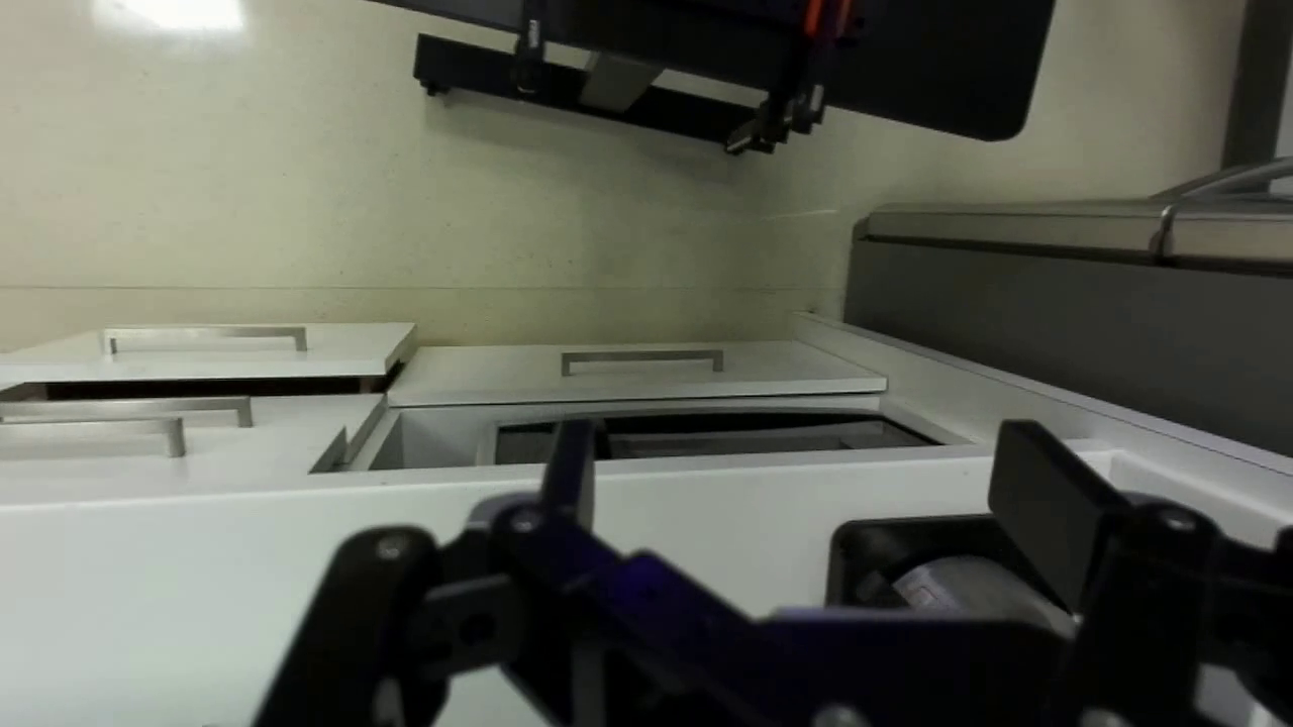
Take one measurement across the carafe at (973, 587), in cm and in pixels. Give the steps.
True size ≈ 11.4 cm
Edge pixels: (903, 575), (1052, 602)
Size in the image = sqrt((1052 - 903)^2 + (602 - 575)^2) = 151 px
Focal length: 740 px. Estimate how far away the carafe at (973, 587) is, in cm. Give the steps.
Distance = focal length * true size / size in the image = 740 * 11.4 / 151 = 55.9 cm
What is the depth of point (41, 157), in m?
1.226
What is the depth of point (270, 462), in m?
0.629
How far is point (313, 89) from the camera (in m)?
1.279
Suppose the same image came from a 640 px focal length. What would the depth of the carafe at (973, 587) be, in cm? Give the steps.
Distance = focal length * true size / size in the image = 640 * 11.4 / 151 = 48.3 cm
